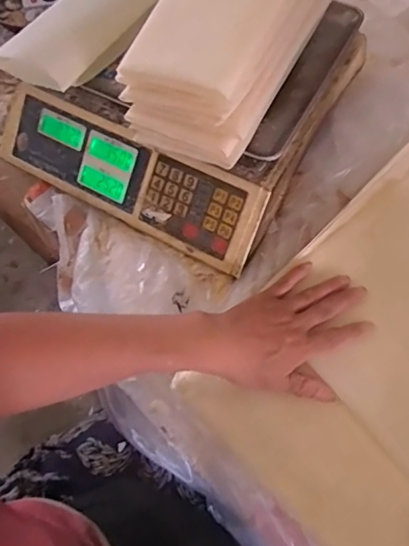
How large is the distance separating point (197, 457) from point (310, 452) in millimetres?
107

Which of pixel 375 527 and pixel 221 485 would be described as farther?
pixel 221 485

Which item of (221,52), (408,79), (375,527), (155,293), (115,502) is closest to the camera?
(221,52)

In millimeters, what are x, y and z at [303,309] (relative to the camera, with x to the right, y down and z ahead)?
(94, 33, 468)

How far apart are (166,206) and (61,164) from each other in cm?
14.5

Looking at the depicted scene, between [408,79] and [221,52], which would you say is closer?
[221,52]

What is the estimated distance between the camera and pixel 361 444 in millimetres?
440

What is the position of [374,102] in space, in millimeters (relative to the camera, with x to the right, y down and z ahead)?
(200, -201, 555)

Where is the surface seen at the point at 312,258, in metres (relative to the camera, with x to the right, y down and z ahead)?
(0.110, -0.016, 0.496)

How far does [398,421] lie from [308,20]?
383 mm

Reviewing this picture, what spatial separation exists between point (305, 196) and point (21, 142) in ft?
1.107

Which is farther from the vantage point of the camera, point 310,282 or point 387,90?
point 387,90

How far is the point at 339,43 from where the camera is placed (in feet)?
1.654

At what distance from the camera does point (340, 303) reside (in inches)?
18.88

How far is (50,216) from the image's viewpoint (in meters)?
0.583

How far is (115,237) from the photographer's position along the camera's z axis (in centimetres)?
55.3

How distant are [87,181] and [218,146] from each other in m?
0.195

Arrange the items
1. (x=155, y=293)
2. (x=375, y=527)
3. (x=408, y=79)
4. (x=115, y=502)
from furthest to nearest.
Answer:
1. (x=408, y=79)
2. (x=155, y=293)
3. (x=115, y=502)
4. (x=375, y=527)

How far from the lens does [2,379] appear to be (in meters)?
0.391

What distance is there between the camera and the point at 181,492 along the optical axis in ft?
1.771

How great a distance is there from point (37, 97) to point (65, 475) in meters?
0.406

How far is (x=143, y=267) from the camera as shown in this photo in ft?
1.690

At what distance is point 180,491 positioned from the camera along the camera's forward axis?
540mm
